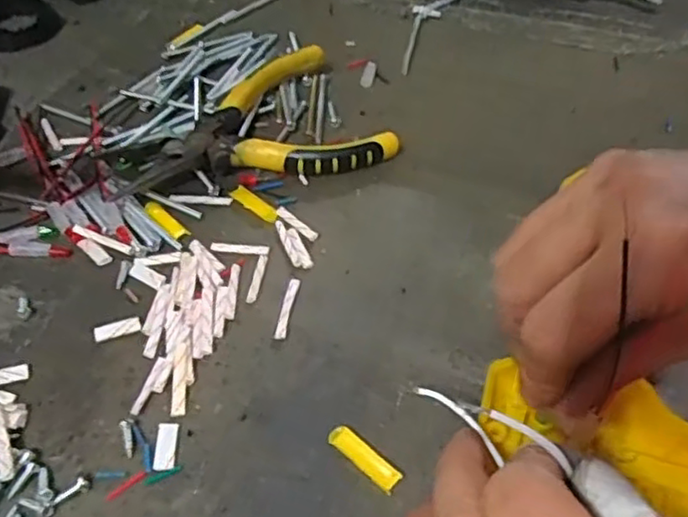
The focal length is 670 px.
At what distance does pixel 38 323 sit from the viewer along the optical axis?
0.968 ft

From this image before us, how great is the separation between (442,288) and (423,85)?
6.44 inches

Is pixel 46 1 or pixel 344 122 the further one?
pixel 46 1

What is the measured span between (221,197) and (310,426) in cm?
14.0

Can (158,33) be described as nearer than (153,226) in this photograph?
No

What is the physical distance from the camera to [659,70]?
1.359ft

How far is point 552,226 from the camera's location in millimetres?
211

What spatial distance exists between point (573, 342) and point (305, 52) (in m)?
0.268

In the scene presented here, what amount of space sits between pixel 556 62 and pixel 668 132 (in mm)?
84

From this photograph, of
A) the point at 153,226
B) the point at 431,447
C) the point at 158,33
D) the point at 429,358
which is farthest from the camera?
the point at 158,33

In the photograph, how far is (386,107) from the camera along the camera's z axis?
0.396 m

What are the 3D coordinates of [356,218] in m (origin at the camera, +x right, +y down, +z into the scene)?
(0.006, -0.020, 0.332)

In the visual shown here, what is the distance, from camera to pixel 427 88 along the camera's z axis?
40.7 centimetres

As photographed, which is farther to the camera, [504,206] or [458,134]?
[458,134]

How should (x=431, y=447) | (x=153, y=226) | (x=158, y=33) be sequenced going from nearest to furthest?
(x=431, y=447)
(x=153, y=226)
(x=158, y=33)

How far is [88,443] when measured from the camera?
25.6 centimetres

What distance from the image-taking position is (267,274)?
1.010 feet

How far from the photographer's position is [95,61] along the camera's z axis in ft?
1.432

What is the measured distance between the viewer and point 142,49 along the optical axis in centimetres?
44.9

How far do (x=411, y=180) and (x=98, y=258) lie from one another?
161mm

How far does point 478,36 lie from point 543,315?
300mm

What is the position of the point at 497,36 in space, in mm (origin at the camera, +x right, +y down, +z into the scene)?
(102, -147, 443)

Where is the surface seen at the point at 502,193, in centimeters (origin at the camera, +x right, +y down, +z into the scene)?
(8.0, -3.3, 33.8)
